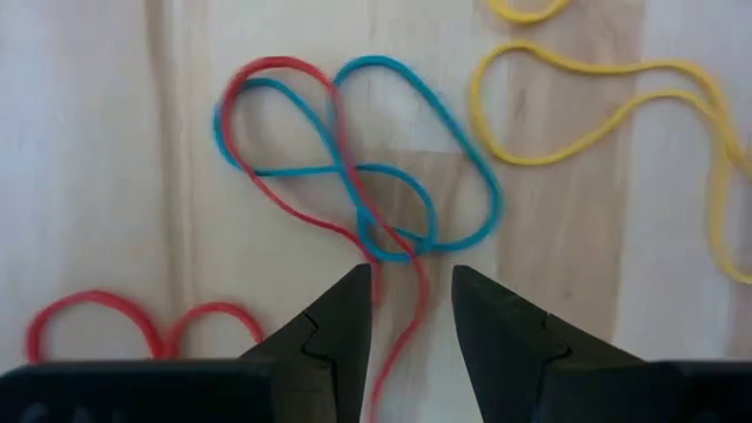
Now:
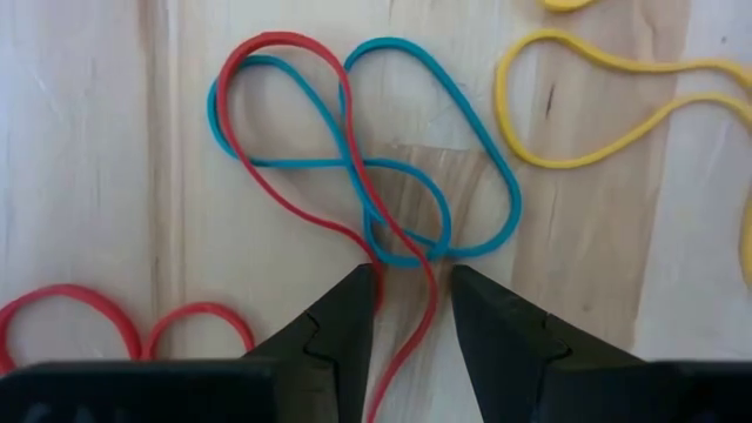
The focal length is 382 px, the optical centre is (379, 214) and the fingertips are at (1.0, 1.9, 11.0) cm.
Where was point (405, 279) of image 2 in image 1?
[397, 273]
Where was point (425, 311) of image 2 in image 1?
[418, 302]
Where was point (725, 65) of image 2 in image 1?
[681, 64]
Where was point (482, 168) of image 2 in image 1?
[463, 168]
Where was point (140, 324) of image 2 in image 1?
[159, 324]
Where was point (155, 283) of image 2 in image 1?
[172, 287]
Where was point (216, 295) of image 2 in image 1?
[227, 295]
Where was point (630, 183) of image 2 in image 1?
[600, 176]
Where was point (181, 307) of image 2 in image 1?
[196, 307]
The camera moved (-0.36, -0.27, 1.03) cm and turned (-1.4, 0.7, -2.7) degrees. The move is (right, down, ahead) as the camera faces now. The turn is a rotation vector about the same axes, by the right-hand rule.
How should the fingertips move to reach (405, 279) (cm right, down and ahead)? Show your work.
Same point in image 1: (397, 273)
Lens distortion: small
Corrected for the turn = (397, 273) rotated by (1.4, -0.7, 2.7) degrees = (390, 264)
Parallax in x = 390 - 405 = -15 px
Pixels from centre = 390 - 379 = 11 px
Depth = (focal length × move right - pixels from centre × move ahead) / parallax = (382 × (-0.36) - 11 × 1.03) / (-15) = (-137.52 - 11.33) / (-15) = -148.85 / (-15) = 9.9 cm
Right of the camera = (x - centre x) × depth / focal length = (405 - 379) × 9.9 / 382 = 0.7 cm
Down from the camera = (y - centre y) × depth / focal length = (279 - 214) × 9.9 / 382 = 1.7 cm
Offset = (right, down, depth) - fingertips = (0.7, 1.7, 9.9) - (1.0, 1.9, 11.0) = (-0.3, -0.2, -1.1) cm
Would the fingertips close on that exact spot? yes
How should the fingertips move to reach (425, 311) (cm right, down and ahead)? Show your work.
Same point in image 1: (418, 302)
Lens distortion: small
Corrected for the turn = (418, 302) rotated by (1.4, -0.7, 2.7) degrees = (409, 294)
Parallax in y = 294 - 311 = -17 px
Pixels from centre = 294 - 214 = 80 px
Depth = (focal length × move down - pixels from centre × move ahead) / parallax = (382 × (-0.27) - 80 × 1.03) / (-17) = (-103.14 - 82.4) / (-17) = -185.54 / (-17) = 10.9 cm
Right of the camera = (x - centre x) × depth / focal length = (425 - 379) × 10.9 / 382 = 1.3 cm
Down from the camera = (y - centre y) × depth / focal length = (311 - 214) × 10.9 / 382 = 2.8 cm
Offset = (right, down, depth) - fingertips = (1.3, 2.8, 10.9) - (1.0, 1.9, 11.0) = (0.3, 0.9, -0.1) cm
Would the fingertips close on that exact spot? yes
